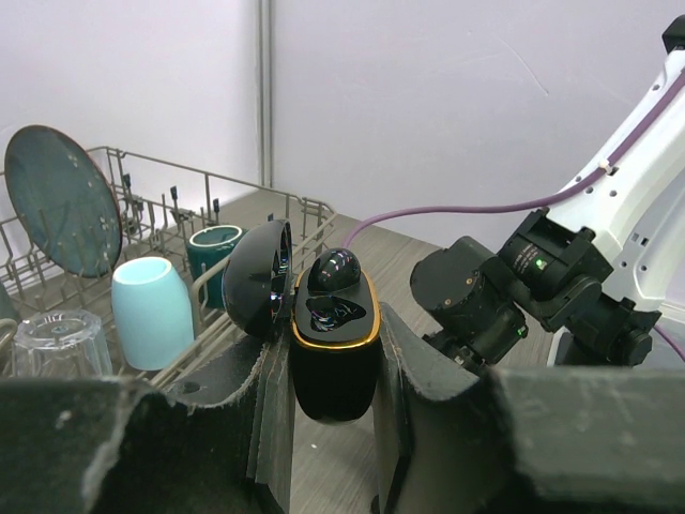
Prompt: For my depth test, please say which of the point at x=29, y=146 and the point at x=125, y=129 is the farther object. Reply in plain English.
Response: It would be the point at x=125, y=129.

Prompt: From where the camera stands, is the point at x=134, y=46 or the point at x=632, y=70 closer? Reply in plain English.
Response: Pretty sure it's the point at x=632, y=70.

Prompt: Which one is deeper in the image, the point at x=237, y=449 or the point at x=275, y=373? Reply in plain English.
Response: The farther one is the point at x=275, y=373.

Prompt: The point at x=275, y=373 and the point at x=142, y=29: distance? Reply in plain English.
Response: Close to 79.8 centimeters.

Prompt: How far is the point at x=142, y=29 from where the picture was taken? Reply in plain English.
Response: 69.5 centimeters, roughly.

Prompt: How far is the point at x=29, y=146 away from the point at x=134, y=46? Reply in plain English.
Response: 27.1 centimeters or so.

